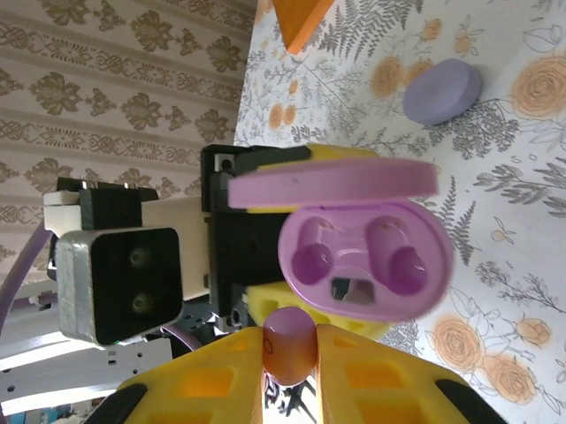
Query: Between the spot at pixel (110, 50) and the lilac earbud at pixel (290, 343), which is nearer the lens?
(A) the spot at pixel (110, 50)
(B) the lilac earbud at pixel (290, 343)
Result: (B) the lilac earbud at pixel (290, 343)
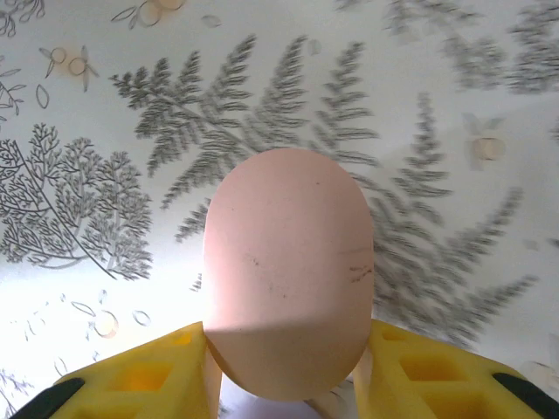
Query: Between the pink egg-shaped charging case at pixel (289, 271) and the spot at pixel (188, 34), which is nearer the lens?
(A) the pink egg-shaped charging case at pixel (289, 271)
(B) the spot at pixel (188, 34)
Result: (A) the pink egg-shaped charging case at pixel (289, 271)
